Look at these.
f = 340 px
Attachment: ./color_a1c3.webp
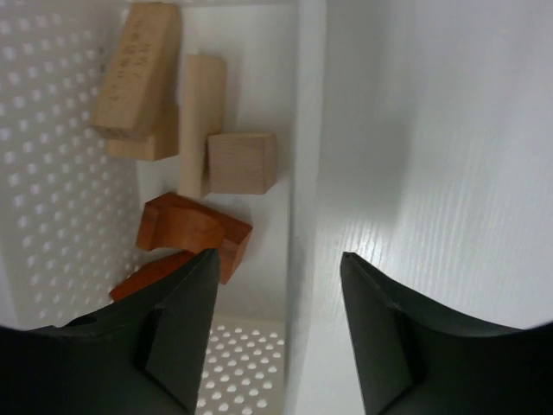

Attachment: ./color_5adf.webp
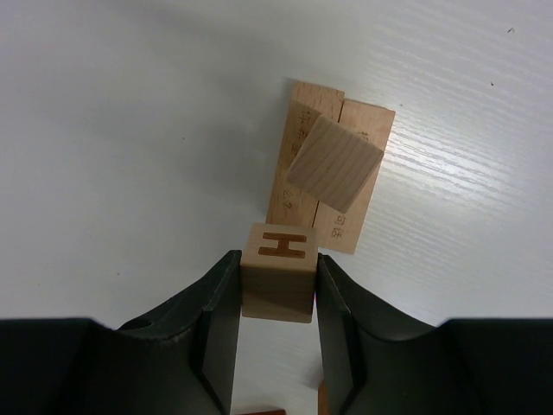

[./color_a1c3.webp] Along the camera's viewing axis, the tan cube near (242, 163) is 16.9 cm out.
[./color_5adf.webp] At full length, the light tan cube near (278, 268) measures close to 3.9 cm.
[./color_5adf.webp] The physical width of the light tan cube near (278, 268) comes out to 2.7 cm.
